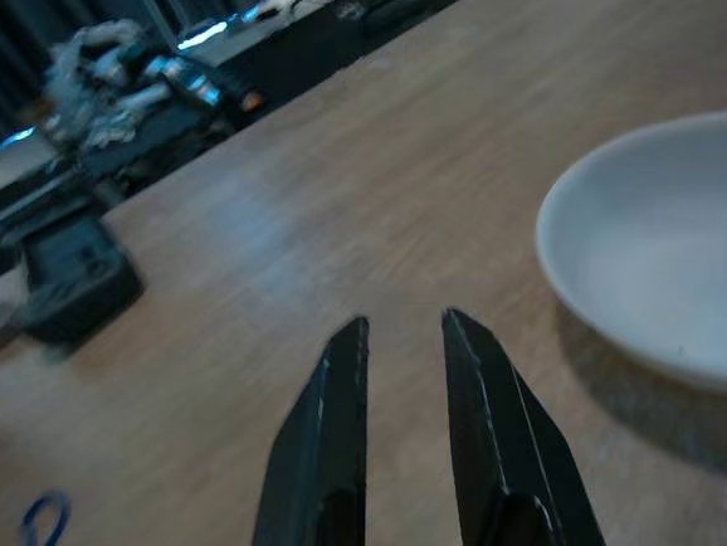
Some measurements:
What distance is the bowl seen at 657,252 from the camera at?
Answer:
25.4 cm
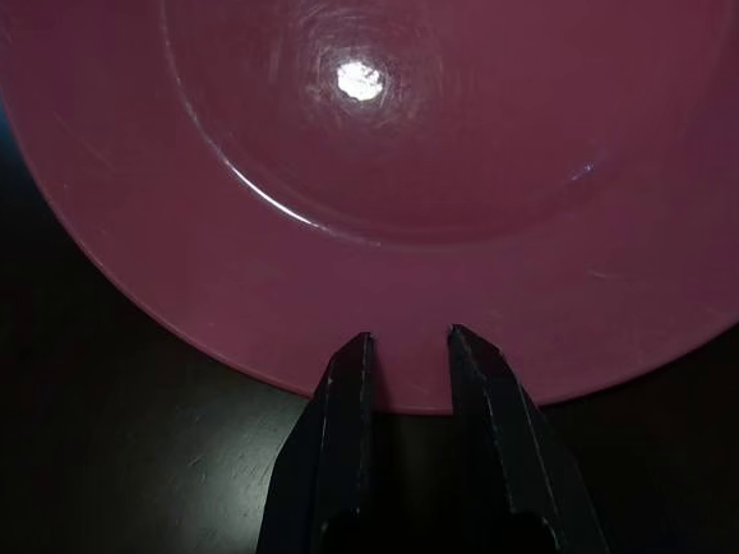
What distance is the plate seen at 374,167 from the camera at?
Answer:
12.3 cm
